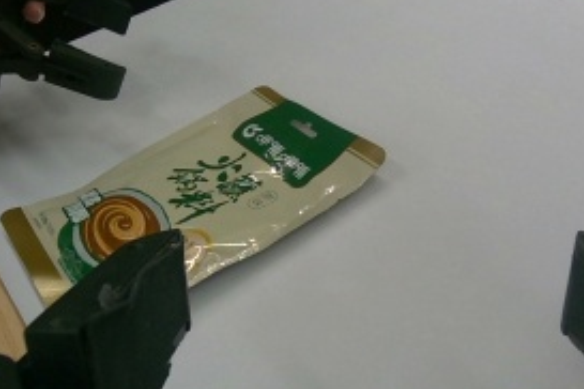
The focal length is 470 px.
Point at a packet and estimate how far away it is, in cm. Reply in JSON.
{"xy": [234, 180], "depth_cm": 26.7}
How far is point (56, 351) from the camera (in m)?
0.06
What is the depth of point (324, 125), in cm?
28.7
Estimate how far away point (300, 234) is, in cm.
24.7
